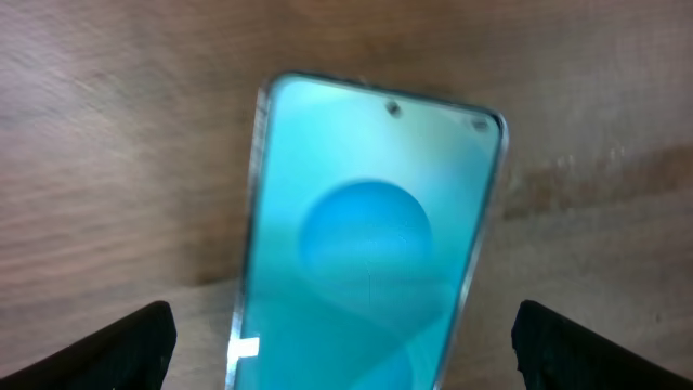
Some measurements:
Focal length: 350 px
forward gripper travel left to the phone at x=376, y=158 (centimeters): 3.1
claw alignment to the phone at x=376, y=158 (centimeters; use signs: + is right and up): [1.0, 3.5]
